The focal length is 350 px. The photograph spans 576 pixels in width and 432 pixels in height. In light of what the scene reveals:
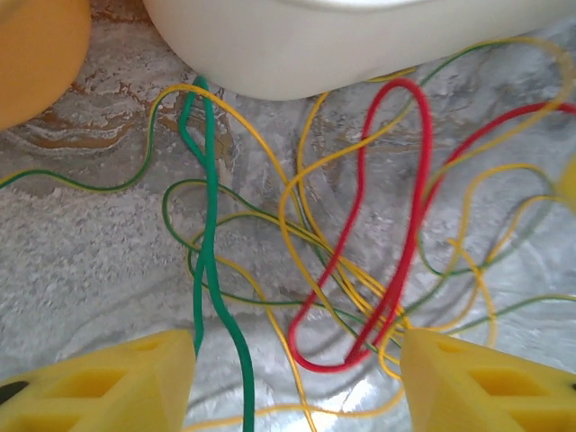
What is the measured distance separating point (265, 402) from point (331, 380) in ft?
0.093

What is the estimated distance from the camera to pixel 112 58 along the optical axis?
0.435 ft

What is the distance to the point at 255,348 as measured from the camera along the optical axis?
0.137 meters

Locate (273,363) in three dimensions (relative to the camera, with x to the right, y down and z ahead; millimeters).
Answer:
(-8, 57, 138)

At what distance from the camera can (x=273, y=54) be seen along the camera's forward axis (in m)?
0.097

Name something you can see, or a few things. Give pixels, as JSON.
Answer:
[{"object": "cables", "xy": [209, 206]}]

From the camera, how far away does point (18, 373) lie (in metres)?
0.115

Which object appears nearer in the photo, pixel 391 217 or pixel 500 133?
pixel 391 217

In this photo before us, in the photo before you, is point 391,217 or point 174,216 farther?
point 391,217

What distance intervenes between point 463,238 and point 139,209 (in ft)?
0.470

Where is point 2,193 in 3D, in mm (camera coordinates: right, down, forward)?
(-99, -8, 119)

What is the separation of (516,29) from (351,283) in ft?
0.452

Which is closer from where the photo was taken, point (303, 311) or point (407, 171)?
point (303, 311)

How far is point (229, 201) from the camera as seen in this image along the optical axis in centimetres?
13.9

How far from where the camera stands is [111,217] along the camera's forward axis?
12.7 cm

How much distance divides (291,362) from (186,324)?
0.043 metres

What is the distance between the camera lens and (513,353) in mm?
169

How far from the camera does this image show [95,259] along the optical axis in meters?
0.125
